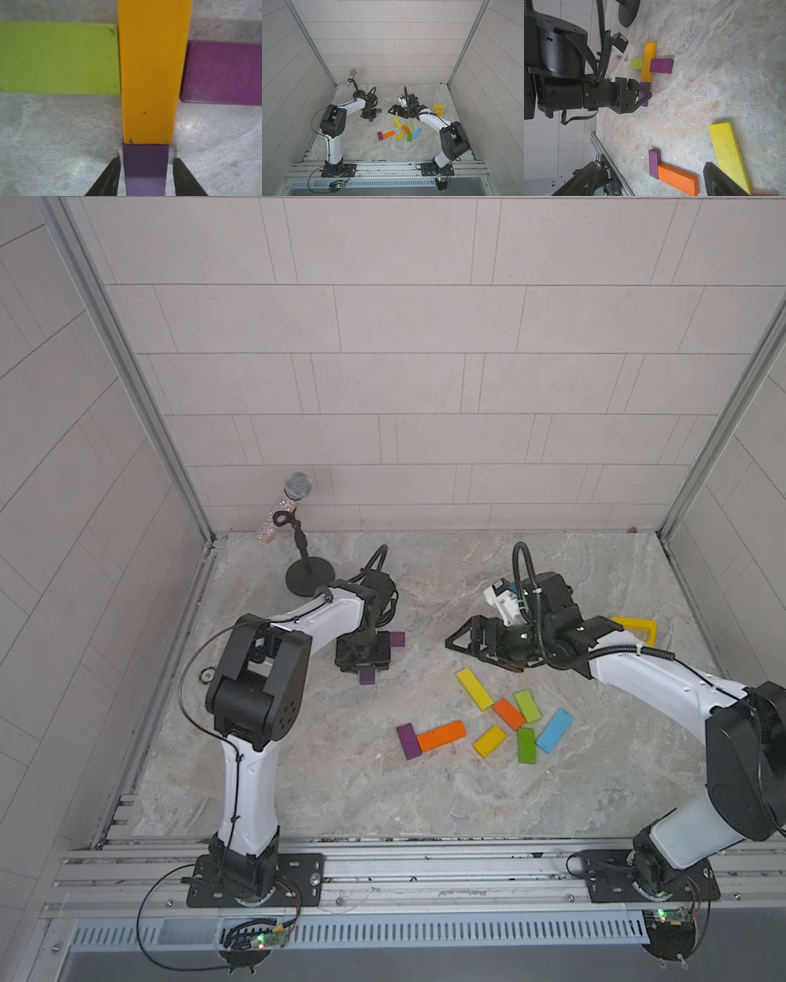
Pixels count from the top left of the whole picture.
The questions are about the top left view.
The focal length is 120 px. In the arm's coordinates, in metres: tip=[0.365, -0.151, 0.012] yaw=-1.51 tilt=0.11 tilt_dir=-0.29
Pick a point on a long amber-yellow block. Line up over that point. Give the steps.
Long amber-yellow block: at (153, 66)
Where the gripper would land: (147, 162)
Gap right in the image ≈ 0.002 m
Gap up in the image ≈ 0.074 m
Image right, in the arm's axes = (cos(yaw), sin(yaw)) = (cos(-1.51), sin(-1.51)) = (0.061, -0.998)
Image up, in the arm's axes = (-sin(yaw), cos(yaw)) = (0.998, 0.061)
Move = gap right × image right + gap up × image up = 0.002 × (0.061, -0.998) + 0.074 × (0.998, 0.061) = (0.074, 0.003) m
Goal = tip + move = (0.365, -0.151) + (0.074, 0.003) = (0.439, -0.148) m
Distance to move = √(0.074² + 0.003²) = 0.074 m
Lined up to begin with (within 0.02 m)? 0.074 ≥ 0.02, so no
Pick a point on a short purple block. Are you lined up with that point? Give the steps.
Short purple block: at (145, 167)
Where the gripper would land: (147, 162)
Gap right in the image ≈ -0.001 m
Gap up in the image ≈ 0.013 m (measured parallel to the ground, though from here the point appears below the landing spot)
Image right, in the arm's axes = (cos(yaw), sin(yaw)) = (cos(-1.51), sin(-1.51)) = (0.061, -0.998)
Image up, in the arm's axes = (-sin(yaw), cos(yaw)) = (0.998, 0.061)
Move = gap right × image right + gap up × image up = -0.001 × (0.061, -0.998) + 0.013 × (0.998, 0.061) = (0.013, 0.002) m
Goal = tip + move = (0.365, -0.151) + (0.013, 0.002) = (0.378, -0.149) m
Distance to move = √(0.013² + 0.002²) = 0.013 m
Lined up (within 0.02 m)? 0.013 < 0.02, so yes
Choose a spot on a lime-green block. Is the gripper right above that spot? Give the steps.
Lime-green block: at (53, 58)
Where the gripper would land: (147, 162)
Gap right in the image ≈ -0.041 m
Gap up in the image ≈ 0.078 m
Image right, in the arm's axes = (cos(yaw), sin(yaw)) = (cos(-1.51), sin(-1.51)) = (0.061, -0.998)
Image up, in the arm's axes = (-sin(yaw), cos(yaw)) = (0.998, 0.061)
Move = gap right × image right + gap up × image up = -0.041 × (0.061, -0.998) + 0.078 × (0.998, 0.061) = (0.075, 0.046) m
Goal = tip + move = (0.365, -0.151) + (0.075, 0.046) = (0.440, -0.105) m
Distance to move = √(0.075² + 0.046²) = 0.088 m
Lined up (within 0.02 m)? 0.088 ≥ 0.02, so no
